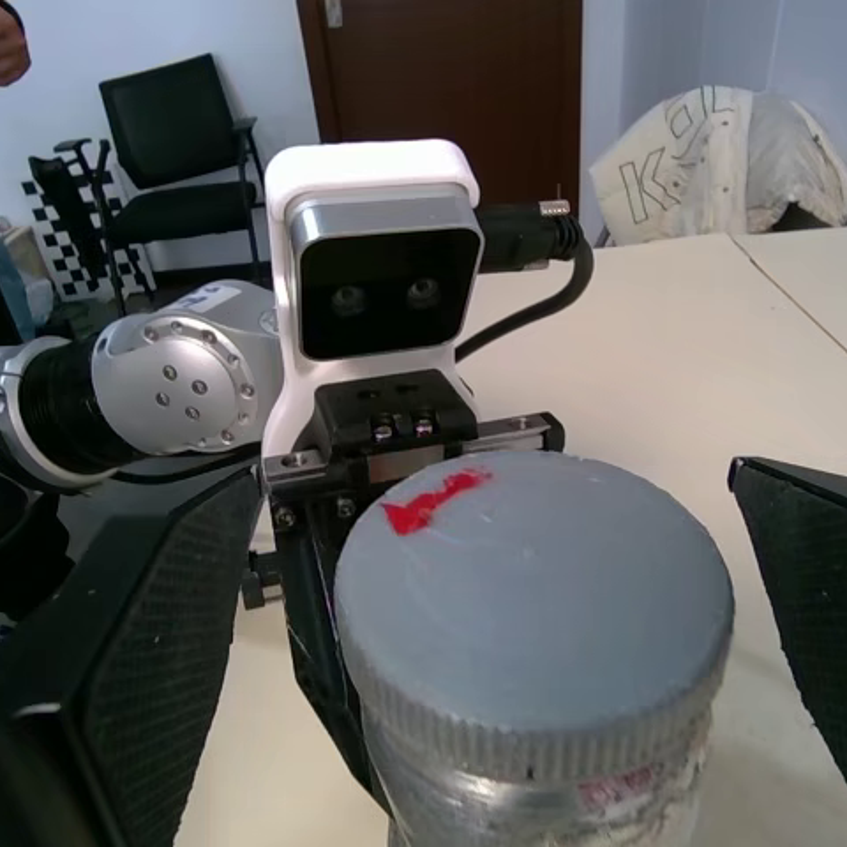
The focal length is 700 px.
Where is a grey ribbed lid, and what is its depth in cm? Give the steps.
Position in the image: (535, 636)
Edges: (338, 608), (731, 624)
Span in the image = sqrt((731 - 338)**2 + (624 - 608)**2) = 393 px
Physical span ~ 4.5 cm
Distance from the camera = focal length * physical span / span in the image = 700 * 4.5 / 393 = 8.0 cm
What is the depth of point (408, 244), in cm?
14.6
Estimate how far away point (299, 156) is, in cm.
14.5
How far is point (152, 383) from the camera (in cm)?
25.0
